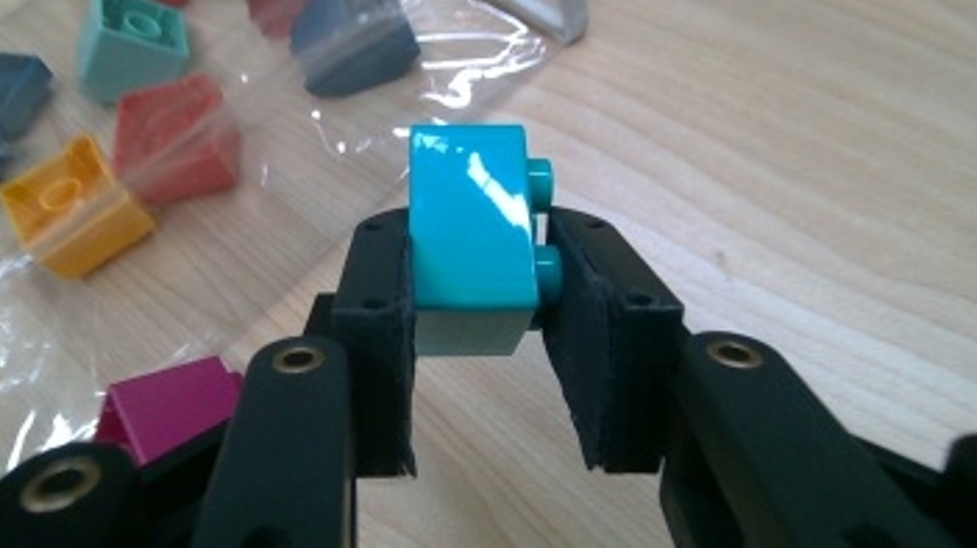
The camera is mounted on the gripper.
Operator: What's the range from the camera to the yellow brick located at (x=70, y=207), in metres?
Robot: Roughly 0.183 metres
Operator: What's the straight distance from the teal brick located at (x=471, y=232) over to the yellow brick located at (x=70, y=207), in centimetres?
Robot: Roughly 14.4 centimetres
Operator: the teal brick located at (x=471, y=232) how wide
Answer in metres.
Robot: Roughly 0.020 metres
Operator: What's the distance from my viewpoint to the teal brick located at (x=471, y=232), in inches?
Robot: Roughly 3.8 inches
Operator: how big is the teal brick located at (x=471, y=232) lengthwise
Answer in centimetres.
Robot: Roughly 4.1 centimetres
